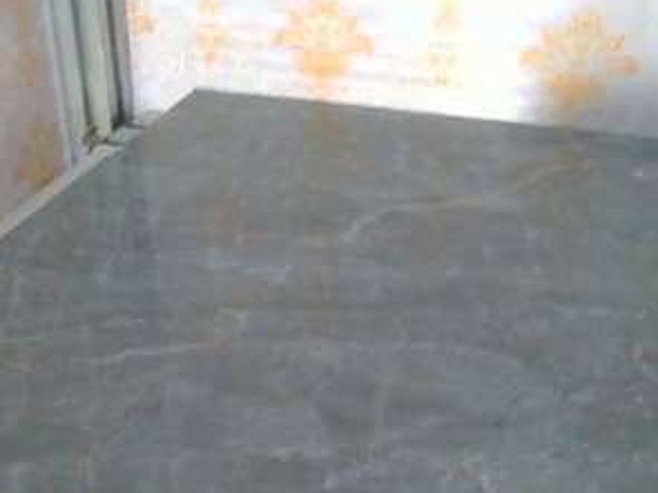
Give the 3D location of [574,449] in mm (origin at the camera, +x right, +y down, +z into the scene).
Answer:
(75, 62, 269)

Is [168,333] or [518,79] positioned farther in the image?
[518,79]

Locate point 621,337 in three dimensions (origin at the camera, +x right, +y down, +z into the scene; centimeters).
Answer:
(10.5, 3.4, 32.3)

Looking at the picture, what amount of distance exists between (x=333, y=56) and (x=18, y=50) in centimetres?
18.2

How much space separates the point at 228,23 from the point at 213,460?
345 mm

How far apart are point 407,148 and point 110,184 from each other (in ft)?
0.517

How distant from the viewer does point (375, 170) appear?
0.453 meters

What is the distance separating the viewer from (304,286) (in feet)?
1.156

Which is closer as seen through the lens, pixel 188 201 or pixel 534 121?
pixel 188 201

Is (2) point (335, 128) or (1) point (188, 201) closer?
(1) point (188, 201)

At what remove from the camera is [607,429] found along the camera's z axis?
0.912 ft

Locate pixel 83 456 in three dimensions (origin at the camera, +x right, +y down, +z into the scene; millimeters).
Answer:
(-76, 64, 261)

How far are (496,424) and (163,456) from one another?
0.105 m

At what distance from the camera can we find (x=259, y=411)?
28.2 centimetres

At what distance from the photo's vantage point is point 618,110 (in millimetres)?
499

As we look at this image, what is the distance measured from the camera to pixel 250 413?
28.0cm

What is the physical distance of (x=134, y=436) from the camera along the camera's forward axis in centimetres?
26.9

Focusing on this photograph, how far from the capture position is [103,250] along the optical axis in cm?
37.5

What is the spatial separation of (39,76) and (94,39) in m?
0.043

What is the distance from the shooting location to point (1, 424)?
0.894 ft

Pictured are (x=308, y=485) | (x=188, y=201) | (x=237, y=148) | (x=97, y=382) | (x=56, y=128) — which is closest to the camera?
(x=308, y=485)

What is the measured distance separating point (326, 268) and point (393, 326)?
4.9cm

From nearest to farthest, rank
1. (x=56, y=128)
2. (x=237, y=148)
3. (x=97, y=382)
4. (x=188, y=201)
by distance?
1. (x=97, y=382)
2. (x=188, y=201)
3. (x=237, y=148)
4. (x=56, y=128)
